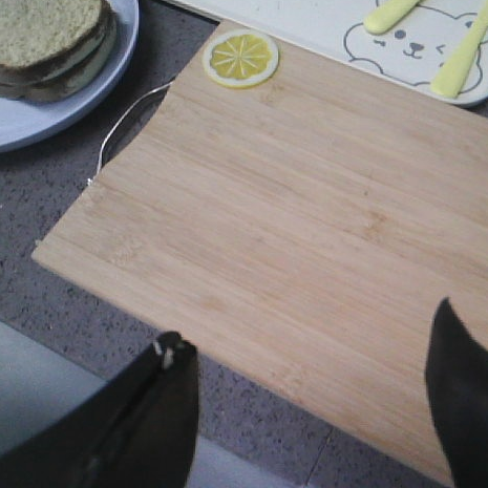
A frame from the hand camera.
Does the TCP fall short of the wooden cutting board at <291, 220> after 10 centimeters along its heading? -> yes
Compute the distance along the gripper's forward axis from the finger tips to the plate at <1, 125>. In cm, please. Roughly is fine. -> 29 centimeters.
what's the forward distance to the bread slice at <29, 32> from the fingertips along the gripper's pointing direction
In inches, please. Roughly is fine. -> Roughly 12 inches ahead of the tips.
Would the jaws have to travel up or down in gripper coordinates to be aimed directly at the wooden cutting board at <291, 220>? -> Move down.
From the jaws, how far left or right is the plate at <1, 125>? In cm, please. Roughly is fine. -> That's 23 centimeters to the left.
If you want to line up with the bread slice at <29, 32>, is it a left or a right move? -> Left, that's it.
